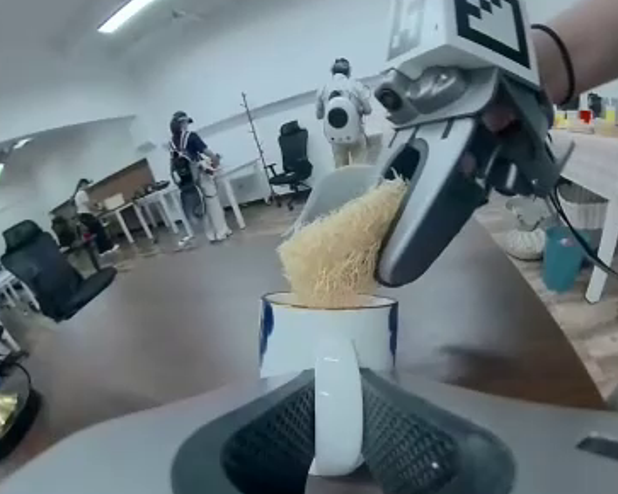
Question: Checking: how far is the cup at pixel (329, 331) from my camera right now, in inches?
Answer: 4.5 in

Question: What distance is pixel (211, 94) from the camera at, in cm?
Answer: 351.3 cm

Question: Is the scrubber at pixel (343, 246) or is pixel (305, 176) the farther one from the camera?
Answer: pixel (305, 176)

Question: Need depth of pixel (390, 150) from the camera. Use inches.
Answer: 7.2 in

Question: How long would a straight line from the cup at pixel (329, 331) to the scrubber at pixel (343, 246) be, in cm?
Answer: 4.6 cm

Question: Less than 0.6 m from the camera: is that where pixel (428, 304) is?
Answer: yep

